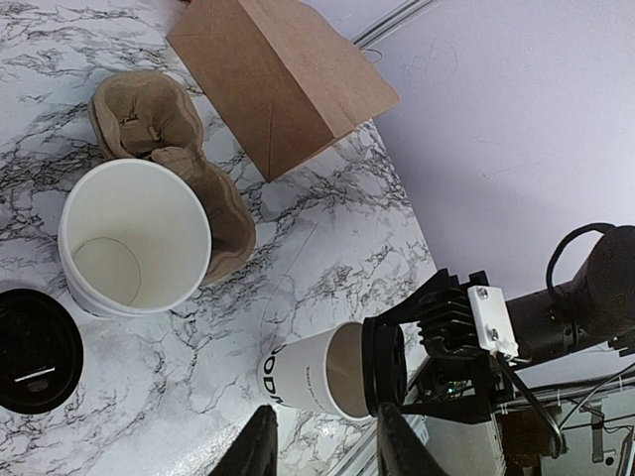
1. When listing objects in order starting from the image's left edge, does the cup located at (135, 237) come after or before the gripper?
before
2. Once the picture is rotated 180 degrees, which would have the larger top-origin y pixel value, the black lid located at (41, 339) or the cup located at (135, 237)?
the cup
